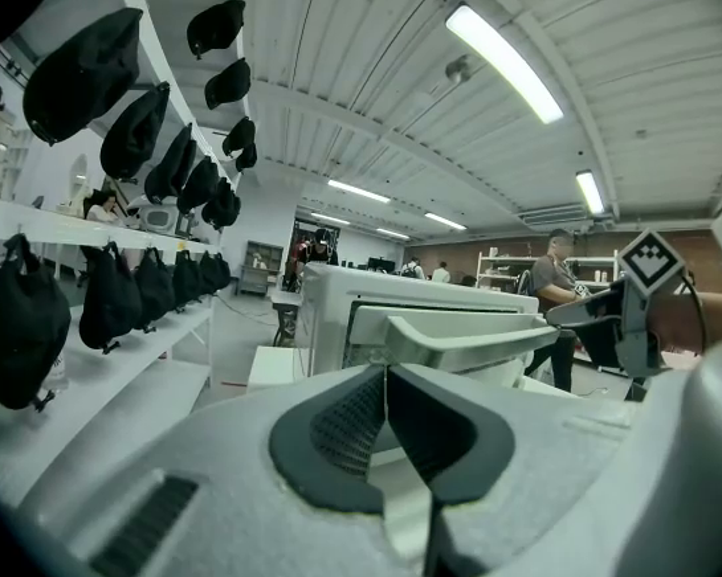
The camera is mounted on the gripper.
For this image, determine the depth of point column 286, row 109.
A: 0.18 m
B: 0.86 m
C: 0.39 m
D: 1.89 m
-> D
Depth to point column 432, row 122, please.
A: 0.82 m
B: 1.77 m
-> B
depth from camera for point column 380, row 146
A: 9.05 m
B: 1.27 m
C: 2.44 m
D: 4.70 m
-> C
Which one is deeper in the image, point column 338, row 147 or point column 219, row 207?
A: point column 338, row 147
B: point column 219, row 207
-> A
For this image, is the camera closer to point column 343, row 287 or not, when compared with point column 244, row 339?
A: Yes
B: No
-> A
